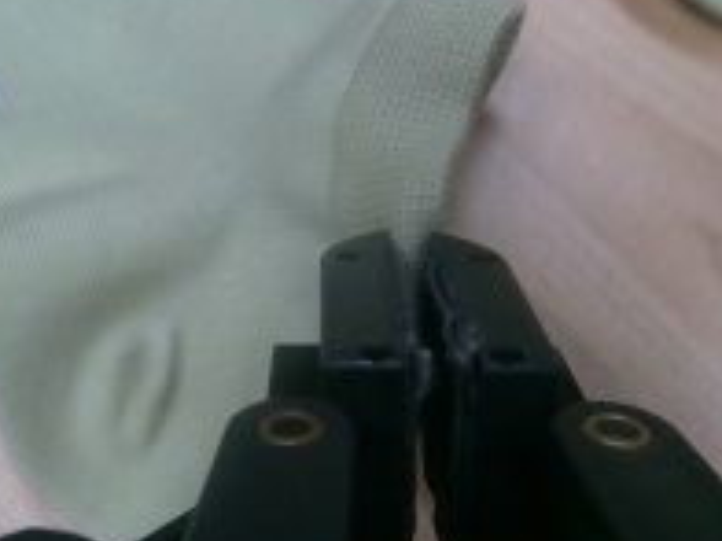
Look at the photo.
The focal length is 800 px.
The segment joining the surface at (x=322, y=402) and the surface at (x=49, y=506) has a length of 5 centimeters.
The segment joining the surface at (x=524, y=27) and the surface at (x=104, y=138) has a length of 7 centimeters.
The segment joining the surface at (x=208, y=366) and the surface at (x=200, y=12) has a length of 7 centimeters.
Relative to the camera, the surface at (x=200, y=12) sits at a depth of 14 centimeters.
In this image, the depth of the surface at (x=104, y=138) is roughly 13 centimeters.
